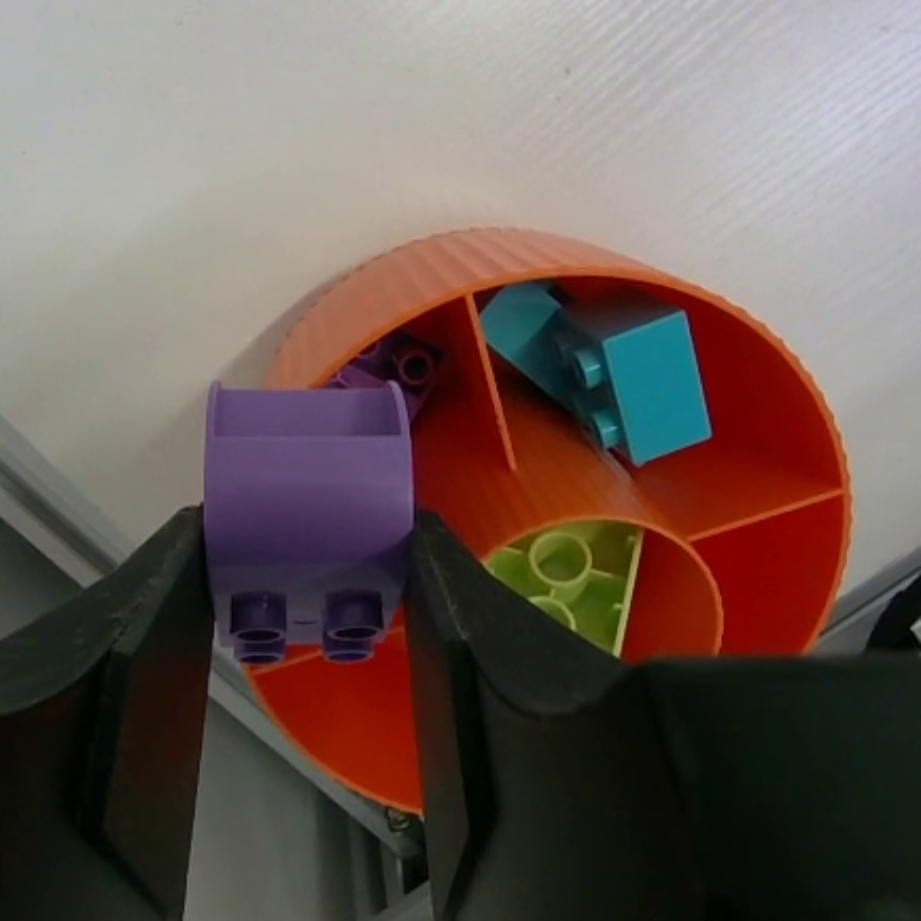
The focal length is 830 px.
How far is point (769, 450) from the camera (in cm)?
20.5
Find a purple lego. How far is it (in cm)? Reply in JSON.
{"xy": [306, 467], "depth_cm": 13.1}
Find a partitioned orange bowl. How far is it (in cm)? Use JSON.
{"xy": [745, 512], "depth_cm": 19.5}
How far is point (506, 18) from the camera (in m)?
0.23
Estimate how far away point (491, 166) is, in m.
0.25
